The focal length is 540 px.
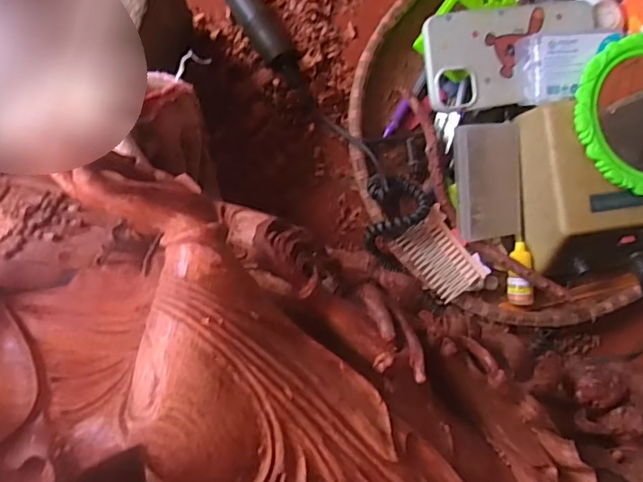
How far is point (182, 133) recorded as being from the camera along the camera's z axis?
1.149ft

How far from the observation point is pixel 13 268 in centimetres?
20.0

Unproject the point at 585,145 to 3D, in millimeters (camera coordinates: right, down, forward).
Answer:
(206, -74, 412)

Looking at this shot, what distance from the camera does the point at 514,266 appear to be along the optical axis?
45.3 cm

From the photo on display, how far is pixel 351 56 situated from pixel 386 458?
366mm

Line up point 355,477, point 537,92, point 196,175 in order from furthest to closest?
point 537,92
point 196,175
point 355,477

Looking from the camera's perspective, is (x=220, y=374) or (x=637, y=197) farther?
(x=637, y=197)

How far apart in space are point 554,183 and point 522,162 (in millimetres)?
46

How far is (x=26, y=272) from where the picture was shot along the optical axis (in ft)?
0.656

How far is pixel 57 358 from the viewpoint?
190 millimetres

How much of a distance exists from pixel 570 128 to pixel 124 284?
358 mm

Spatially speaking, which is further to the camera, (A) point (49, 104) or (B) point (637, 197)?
(B) point (637, 197)

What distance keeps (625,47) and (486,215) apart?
17.0 cm

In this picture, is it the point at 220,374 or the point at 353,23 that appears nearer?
the point at 220,374

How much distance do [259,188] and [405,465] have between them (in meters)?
0.298

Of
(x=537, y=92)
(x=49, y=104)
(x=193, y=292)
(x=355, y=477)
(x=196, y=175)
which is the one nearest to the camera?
(x=193, y=292)

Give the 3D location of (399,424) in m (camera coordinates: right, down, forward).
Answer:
(0.032, 0.074, 0.223)

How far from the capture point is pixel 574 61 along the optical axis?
417 millimetres

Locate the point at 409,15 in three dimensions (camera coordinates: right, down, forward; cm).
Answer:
(7.7, -19.8, 46.2)

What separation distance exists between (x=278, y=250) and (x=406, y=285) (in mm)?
140

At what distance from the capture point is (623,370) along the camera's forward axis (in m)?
0.417

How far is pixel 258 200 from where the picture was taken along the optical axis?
47.1 cm

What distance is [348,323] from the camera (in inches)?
8.83
